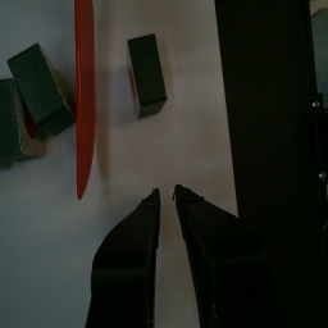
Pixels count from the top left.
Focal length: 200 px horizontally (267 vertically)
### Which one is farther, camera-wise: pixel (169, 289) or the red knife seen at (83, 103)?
pixel (169, 289)

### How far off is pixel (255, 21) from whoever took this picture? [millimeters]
around 174mm

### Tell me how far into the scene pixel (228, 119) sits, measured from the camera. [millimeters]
around 171mm

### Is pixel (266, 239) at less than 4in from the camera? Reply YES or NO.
NO

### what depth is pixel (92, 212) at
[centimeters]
around 15.5cm

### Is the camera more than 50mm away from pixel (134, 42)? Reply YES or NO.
YES

